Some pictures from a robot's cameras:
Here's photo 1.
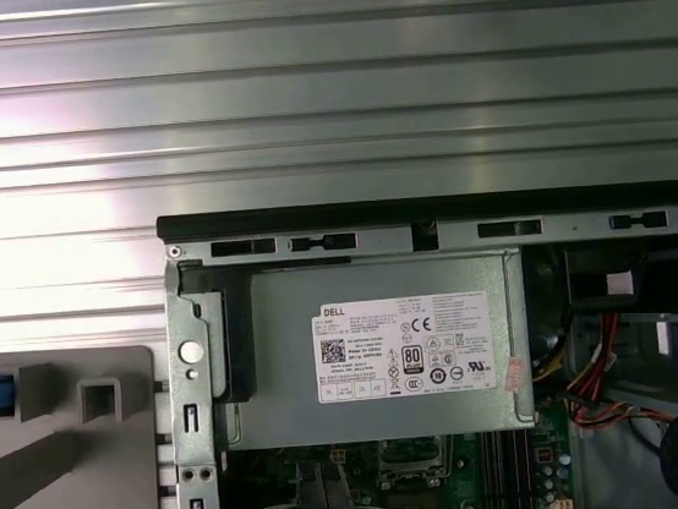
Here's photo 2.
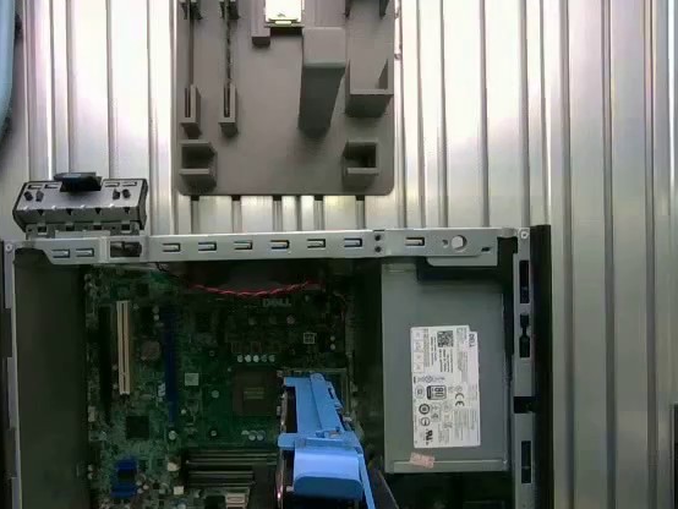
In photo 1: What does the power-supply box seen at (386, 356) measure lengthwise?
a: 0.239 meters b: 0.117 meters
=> b
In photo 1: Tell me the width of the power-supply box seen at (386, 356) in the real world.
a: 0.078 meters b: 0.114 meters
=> a
